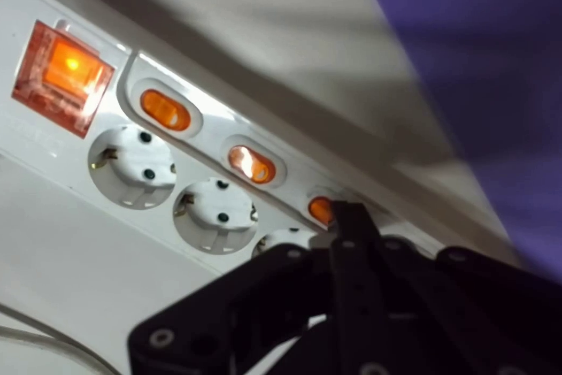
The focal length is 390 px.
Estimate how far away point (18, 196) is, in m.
0.230
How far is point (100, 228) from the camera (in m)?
0.236
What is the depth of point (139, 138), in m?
0.185
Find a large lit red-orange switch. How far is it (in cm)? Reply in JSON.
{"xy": [65, 78], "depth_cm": 15.8}
